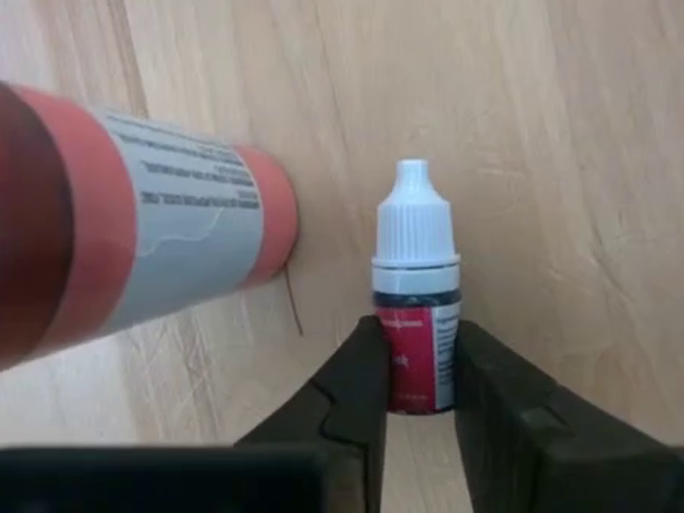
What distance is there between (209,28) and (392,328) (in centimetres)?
8.0

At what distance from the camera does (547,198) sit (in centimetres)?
10.0

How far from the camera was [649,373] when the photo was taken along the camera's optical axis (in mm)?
98

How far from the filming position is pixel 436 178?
4.18 inches

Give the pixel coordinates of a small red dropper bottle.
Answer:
(413,309)

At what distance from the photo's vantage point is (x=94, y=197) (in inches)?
2.65

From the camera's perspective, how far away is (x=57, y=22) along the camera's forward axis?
0.13 meters

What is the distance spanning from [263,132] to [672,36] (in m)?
0.09

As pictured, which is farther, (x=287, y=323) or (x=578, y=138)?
(x=287, y=323)

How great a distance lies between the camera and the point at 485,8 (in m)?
0.10

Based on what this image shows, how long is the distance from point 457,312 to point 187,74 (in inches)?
3.24

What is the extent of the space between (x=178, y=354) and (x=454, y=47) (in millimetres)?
96

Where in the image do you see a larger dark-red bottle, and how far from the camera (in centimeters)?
(56,227), 6.2 centimeters

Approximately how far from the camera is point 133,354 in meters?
0.13

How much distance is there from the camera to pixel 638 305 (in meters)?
0.10

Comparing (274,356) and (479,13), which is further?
(274,356)

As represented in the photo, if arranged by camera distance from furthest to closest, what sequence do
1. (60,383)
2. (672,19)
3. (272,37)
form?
1. (60,383)
2. (272,37)
3. (672,19)

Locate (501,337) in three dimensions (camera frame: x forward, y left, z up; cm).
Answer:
(10.6, -3.4, -1.7)

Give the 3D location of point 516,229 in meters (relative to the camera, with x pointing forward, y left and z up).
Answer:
(0.103, -0.036, 0.006)
